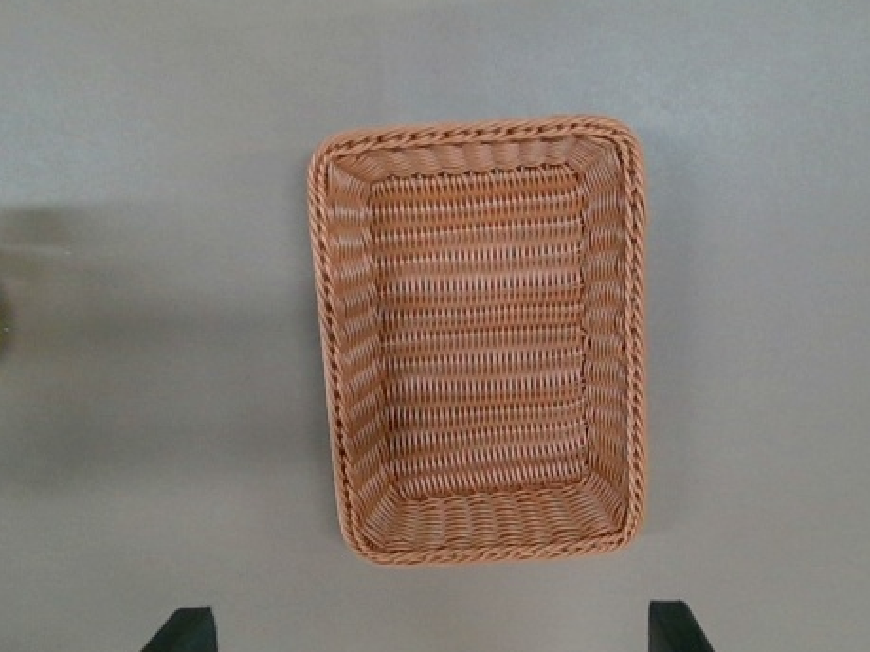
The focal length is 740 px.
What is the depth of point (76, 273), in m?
0.610
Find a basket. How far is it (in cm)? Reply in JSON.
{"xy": [480, 247], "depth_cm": 59.6}
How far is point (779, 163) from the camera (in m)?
0.583
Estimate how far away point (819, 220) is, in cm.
59.1
